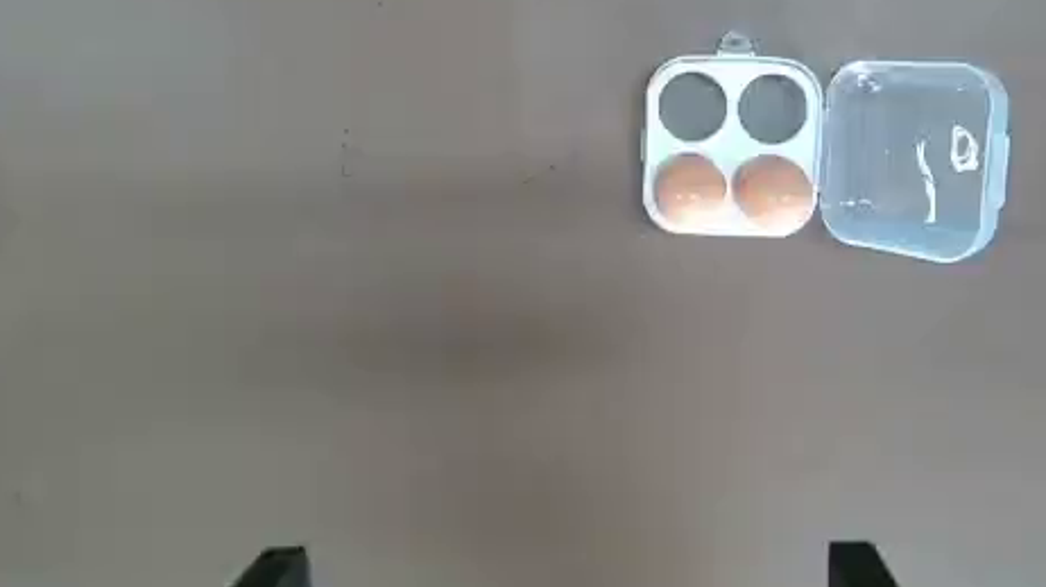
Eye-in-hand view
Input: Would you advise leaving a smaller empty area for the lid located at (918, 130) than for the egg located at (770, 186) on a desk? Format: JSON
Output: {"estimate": "no"}
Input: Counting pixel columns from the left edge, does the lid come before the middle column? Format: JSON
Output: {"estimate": "no"}
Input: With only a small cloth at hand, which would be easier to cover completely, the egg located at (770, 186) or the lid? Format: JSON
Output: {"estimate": "the egg"}
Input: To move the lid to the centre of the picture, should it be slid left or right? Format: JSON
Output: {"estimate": "left"}
